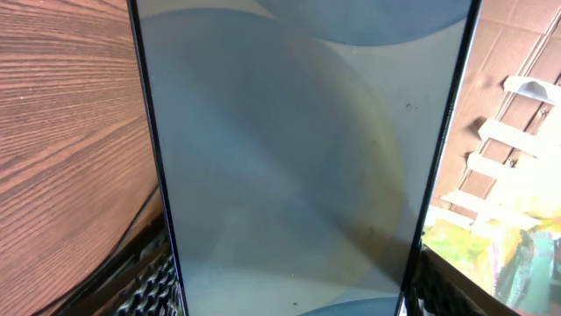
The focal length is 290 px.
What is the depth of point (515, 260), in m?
1.012
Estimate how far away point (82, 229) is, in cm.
32.0
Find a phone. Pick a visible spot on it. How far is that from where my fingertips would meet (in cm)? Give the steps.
Where the fingertips would meet: at (278, 259), depth ≈ 9.5 cm
Phone: at (301, 88), depth ≈ 7.0 cm
Forward = object depth - fingertip depth = 7.0 - 9.5 = -2.5 cm
Right of the fingertips ≈ 0.6 cm
Down from the fingertips ≈ -5.1 cm
Distance = sqrt(forward^2 + right^2 + down^2) = sqrt((-2.5)^2 + 0.6^2 + (-5.1)^2) = 5.7 cm
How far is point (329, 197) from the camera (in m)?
0.081
